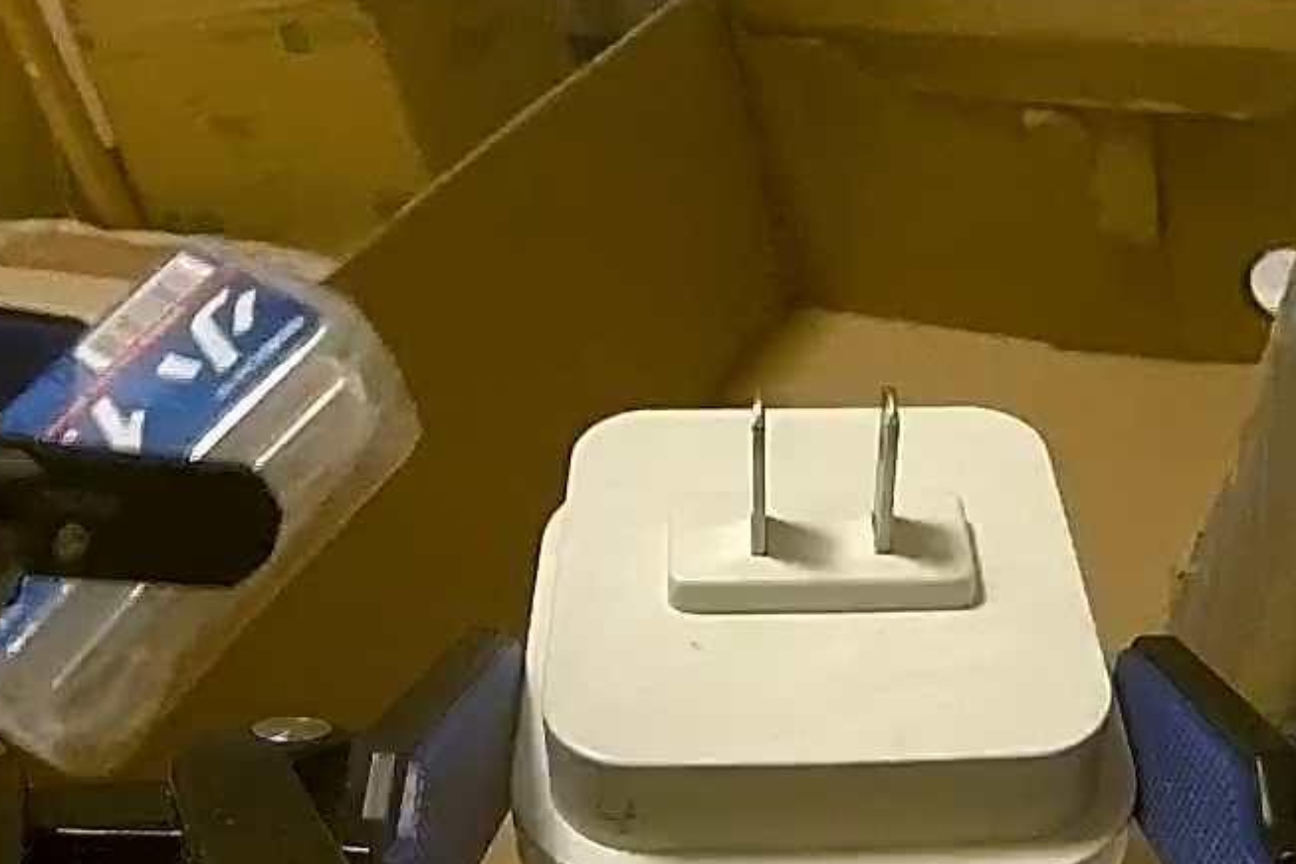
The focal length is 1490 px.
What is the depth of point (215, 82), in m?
1.26
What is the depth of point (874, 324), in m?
0.51
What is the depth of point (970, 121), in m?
0.45
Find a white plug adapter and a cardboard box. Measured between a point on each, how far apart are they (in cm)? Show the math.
White plug adapter: at (821, 676), depth ≈ 12.5 cm
Cardboard box: at (314, 14), depth ≈ 118.2 cm
Difference across the image ≈ 50.8 cm
Depth difference = 118.2 − 12.5 = 105.7 cm
Total distance = √(difference across the image² + depth difference²) = √(50.8² + 105.7²) = 117.3 cm
